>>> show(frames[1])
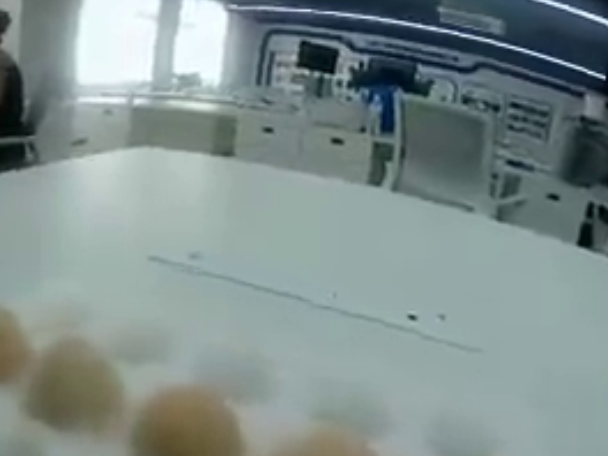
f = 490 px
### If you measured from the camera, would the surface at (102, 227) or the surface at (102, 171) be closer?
the surface at (102, 227)

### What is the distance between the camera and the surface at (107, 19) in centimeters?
493 centimeters

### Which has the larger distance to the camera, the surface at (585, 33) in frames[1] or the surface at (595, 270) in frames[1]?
the surface at (585, 33) in frames[1]

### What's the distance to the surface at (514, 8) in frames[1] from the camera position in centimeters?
523 centimeters

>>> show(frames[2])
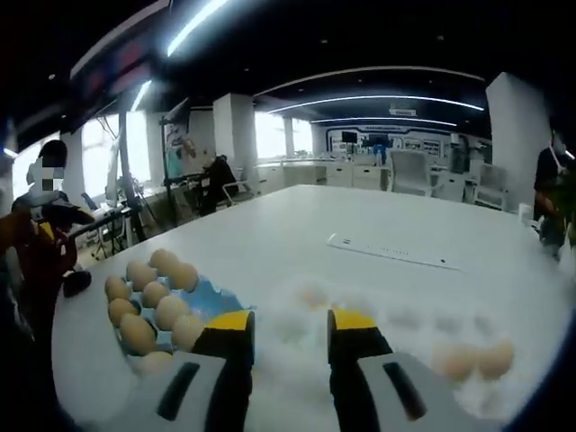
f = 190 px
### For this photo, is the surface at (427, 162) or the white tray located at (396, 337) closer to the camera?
the white tray located at (396, 337)

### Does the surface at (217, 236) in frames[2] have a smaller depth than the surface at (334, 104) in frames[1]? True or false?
true

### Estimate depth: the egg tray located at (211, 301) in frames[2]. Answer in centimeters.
20 centimeters

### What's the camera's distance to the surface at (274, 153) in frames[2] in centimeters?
538 centimeters

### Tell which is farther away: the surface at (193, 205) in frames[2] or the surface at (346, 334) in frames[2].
the surface at (193, 205) in frames[2]

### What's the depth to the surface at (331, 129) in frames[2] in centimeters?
593 centimeters

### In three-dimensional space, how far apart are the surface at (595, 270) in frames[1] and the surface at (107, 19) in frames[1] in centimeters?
563 centimeters

